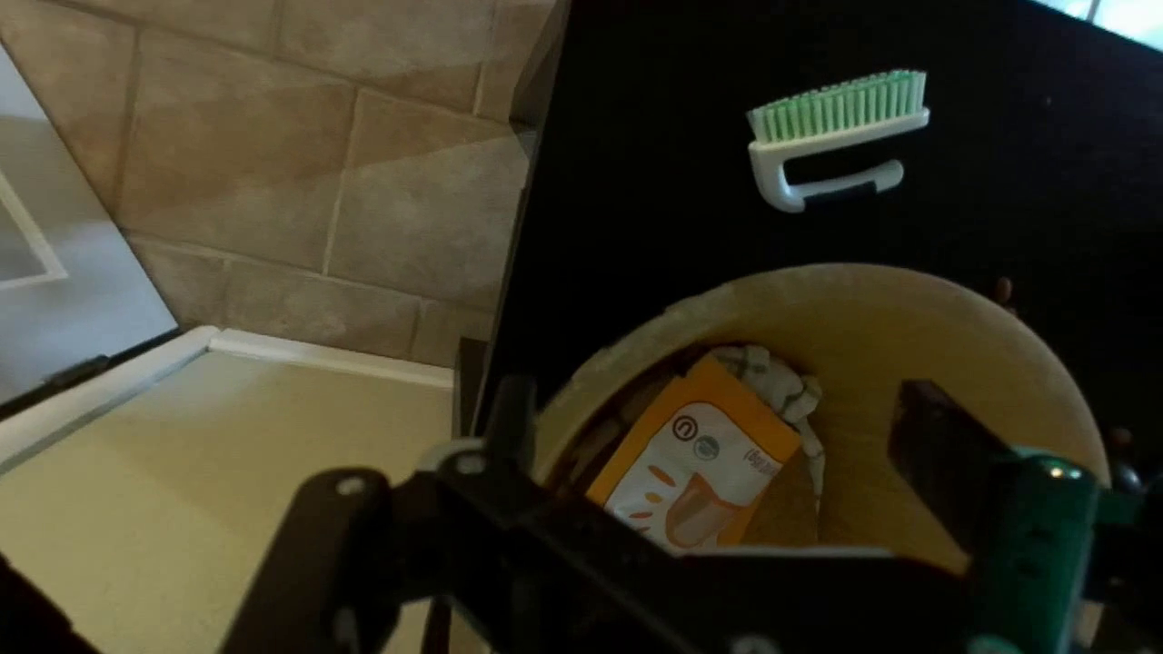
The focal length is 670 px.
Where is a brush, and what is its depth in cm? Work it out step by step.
Pixel: (839, 136)
Edge pixels: (752, 164), (929, 120)
Apparent size = sqrt((929 - 752)**2 + (164 - 120)**2) = 182 px
True size ~ 10.6 cm
Depth = focal length * true size / apparent size = 670 * 10.6 / 182 = 39.0 cm
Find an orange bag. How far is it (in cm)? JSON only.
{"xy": [698, 464], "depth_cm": 30.2}
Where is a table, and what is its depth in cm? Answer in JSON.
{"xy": [655, 218], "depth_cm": 40.2}
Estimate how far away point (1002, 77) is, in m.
0.423
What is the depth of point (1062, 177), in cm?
44.3
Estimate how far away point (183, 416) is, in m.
0.743
